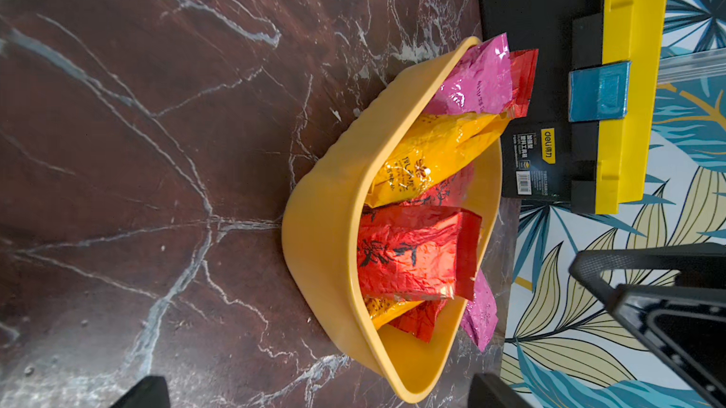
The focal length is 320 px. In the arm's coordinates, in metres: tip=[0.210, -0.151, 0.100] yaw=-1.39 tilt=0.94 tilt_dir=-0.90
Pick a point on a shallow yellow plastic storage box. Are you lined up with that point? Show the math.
Shallow yellow plastic storage box: at (320, 225)
Spot straight below the gripper: (176, 311)
Error right in the picture ≈ 0.053 m
Error up in the picture ≈ 0.037 m
Picture right, in the arm's axes = (cos(yaw), sin(yaw)) = (cos(-1.39), sin(-1.39)) = (0.180, -0.984)
Picture up, in the arm's axes = (-sin(yaw), cos(yaw)) = (0.984, 0.180)
Move = error right · picture right + error up · picture up = 0.053 · (0.180, -0.984) + 0.037 · (0.984, 0.180) = (0.046, -0.045) m
Target = tip + move = (0.210, -0.151) + (0.046, -0.045) = (0.256, -0.196) m
Length of the move = √(0.046² + (-0.045)²) = 0.064 m
Lined up (within 0.02 m)? 0.064 ≥ 0.02, so no
